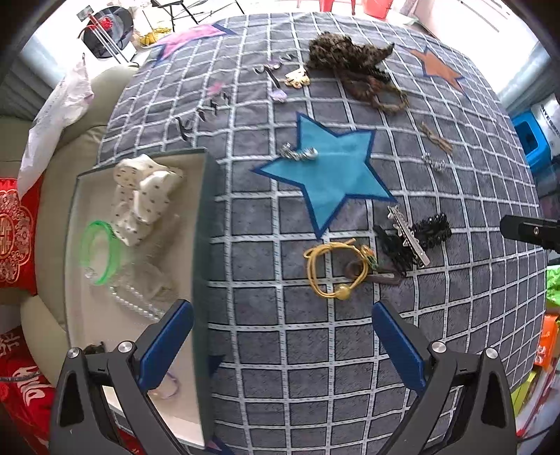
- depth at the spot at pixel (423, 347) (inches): 2.5
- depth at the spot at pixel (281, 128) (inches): 8.0
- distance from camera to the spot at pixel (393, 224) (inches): 7.2
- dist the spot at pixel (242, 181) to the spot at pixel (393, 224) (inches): 5.8
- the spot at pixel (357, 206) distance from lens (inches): 7.5
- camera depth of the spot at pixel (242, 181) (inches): 7.7
